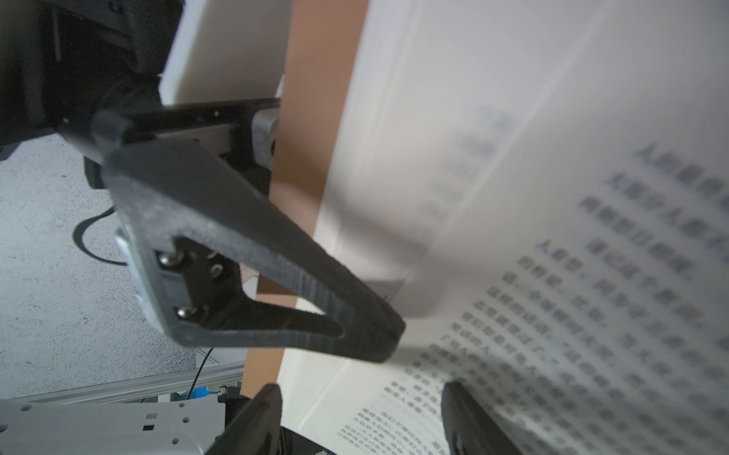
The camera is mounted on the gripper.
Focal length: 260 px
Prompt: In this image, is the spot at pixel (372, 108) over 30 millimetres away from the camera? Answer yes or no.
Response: Yes

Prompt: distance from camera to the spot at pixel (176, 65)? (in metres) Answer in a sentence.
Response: The camera is separated from the spot at pixel (176, 65) by 0.08 metres.

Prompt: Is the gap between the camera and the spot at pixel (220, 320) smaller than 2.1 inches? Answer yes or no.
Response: No

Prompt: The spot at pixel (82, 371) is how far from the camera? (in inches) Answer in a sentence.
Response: The spot at pixel (82, 371) appears at a camera distance of 19 inches.

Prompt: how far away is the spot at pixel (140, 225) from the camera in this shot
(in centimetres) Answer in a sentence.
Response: Looking through the camera, the spot at pixel (140, 225) is about 6 centimetres away.

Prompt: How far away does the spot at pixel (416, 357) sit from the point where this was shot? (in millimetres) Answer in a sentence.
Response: From where the picture was taken, the spot at pixel (416, 357) is about 90 millimetres away.

